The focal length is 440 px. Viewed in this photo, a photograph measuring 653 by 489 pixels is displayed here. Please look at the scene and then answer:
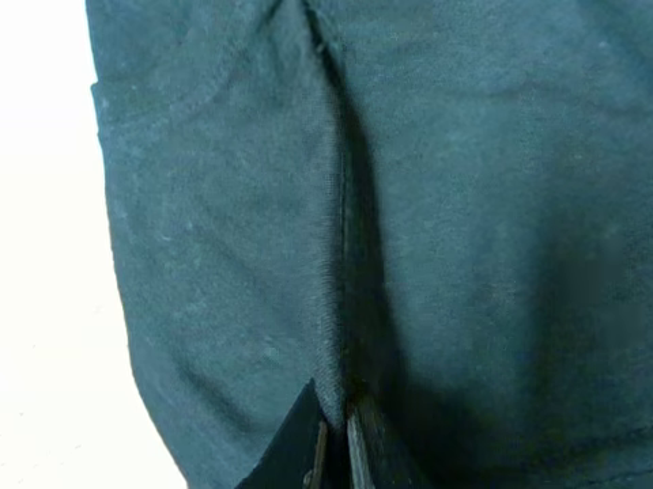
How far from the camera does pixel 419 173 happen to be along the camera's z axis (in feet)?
0.408

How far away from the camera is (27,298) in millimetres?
206

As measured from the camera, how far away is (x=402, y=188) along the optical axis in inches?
4.96

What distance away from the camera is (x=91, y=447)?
0.624 feet

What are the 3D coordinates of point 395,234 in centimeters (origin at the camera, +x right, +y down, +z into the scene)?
(2.0, -0.3, 12.6)

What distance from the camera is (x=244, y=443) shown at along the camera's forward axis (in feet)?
0.449

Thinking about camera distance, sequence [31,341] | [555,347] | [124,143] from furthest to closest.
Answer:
1. [31,341]
2. [124,143]
3. [555,347]

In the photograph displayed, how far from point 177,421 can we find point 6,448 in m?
0.118

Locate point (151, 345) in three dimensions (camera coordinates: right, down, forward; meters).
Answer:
(-0.061, 0.036, 0.156)

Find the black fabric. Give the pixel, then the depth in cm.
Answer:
(518, 204), 11.2 cm

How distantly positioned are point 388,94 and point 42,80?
0.176 meters

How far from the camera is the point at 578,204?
107 millimetres

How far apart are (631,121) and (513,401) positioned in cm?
7.5

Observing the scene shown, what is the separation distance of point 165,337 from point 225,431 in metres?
0.038

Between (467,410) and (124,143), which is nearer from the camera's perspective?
(467,410)

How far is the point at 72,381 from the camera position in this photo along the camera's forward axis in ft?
0.641

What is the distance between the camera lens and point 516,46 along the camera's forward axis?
114 millimetres

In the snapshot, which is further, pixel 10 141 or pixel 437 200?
pixel 10 141
